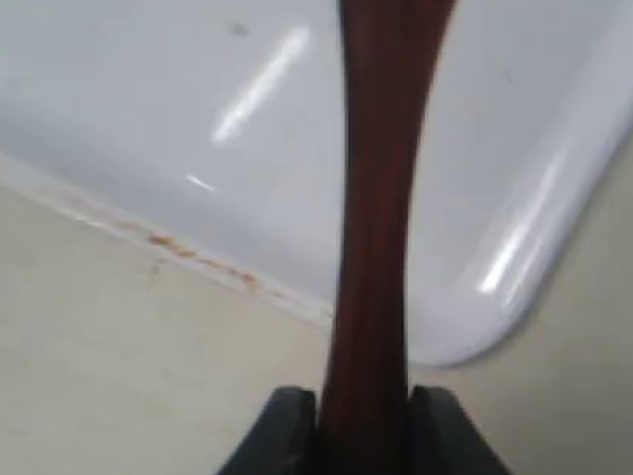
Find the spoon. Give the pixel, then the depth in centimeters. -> (379,177), 9.2 centimeters
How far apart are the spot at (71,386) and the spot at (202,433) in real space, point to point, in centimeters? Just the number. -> 3.8
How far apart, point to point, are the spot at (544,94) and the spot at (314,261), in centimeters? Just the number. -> 8.6
